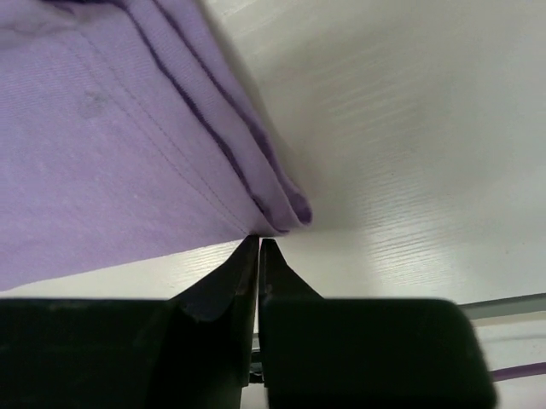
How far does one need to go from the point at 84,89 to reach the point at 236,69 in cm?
4.6

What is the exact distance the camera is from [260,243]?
0.470ft

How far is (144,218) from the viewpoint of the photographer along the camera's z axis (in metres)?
0.15

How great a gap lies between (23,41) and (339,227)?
129mm

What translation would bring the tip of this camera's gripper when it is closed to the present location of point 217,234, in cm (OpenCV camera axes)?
(-1.9, -0.5, 0.5)

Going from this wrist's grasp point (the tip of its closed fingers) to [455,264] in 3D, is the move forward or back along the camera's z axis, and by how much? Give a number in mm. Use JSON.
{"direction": "forward", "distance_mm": 28}

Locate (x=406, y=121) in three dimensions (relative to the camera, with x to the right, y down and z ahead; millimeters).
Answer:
(43, -28, 107)

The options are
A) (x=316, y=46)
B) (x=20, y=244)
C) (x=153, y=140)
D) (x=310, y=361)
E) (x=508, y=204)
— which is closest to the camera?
(x=310, y=361)

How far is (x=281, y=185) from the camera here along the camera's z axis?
0.417 feet

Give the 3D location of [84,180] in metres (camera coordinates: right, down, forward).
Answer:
(-0.073, -0.011, 0.128)

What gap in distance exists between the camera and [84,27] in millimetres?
85

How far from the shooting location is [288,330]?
3.3 centimetres

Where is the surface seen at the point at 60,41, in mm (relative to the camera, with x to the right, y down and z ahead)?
(-57, -45, 88)

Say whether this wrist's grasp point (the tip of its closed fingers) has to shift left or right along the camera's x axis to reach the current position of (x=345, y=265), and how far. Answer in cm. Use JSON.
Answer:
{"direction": "right", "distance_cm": 4.6}

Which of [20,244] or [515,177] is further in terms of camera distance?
[20,244]

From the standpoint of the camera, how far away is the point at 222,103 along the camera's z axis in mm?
101

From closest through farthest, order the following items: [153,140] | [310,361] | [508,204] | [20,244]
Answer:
[310,361], [153,140], [508,204], [20,244]

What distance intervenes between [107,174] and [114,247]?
0.180 feet

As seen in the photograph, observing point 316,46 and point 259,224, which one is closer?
point 316,46

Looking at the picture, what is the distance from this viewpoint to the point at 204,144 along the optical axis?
0.11 m

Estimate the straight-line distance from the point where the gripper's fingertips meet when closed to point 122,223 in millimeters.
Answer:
63

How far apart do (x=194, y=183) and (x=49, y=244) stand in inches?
3.69

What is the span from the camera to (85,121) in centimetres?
10.7

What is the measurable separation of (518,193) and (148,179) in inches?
5.73

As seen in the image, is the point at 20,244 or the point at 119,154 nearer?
the point at 119,154

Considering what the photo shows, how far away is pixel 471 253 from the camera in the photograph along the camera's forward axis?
0.550ft

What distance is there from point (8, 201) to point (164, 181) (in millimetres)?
70
